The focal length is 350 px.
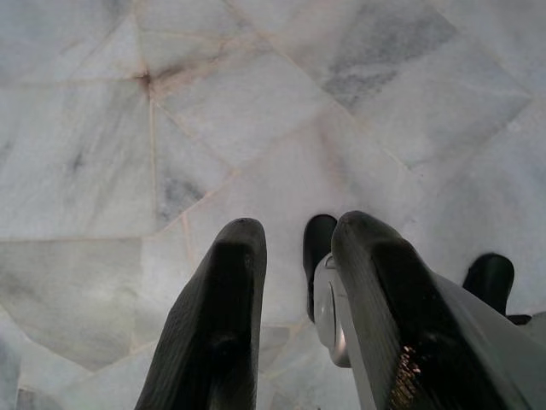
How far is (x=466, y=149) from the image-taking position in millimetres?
646

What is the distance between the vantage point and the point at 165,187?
68.0 centimetres

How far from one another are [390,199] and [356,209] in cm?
6.6

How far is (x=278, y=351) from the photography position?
652 millimetres

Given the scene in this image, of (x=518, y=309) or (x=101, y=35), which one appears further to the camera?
(x=101, y=35)

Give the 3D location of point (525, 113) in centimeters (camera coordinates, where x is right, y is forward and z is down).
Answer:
(46.2, 64.1, -17.2)

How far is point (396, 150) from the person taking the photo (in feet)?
2.141

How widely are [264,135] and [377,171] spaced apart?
223mm

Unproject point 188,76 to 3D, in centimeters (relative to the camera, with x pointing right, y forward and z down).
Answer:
(-17.3, 68.5, -25.5)

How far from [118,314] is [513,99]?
0.855 metres

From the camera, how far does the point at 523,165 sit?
63.8 centimetres

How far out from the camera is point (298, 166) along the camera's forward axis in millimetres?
663

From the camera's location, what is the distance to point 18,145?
0.717 meters

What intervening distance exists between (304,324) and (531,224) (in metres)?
0.454

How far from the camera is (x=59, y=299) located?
0.694 m

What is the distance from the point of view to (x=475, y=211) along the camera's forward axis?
2.105ft

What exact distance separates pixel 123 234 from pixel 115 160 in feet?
0.488

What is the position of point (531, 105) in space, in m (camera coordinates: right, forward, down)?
(0.471, 0.640, -0.186)

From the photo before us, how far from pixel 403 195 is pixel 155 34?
1.907 ft
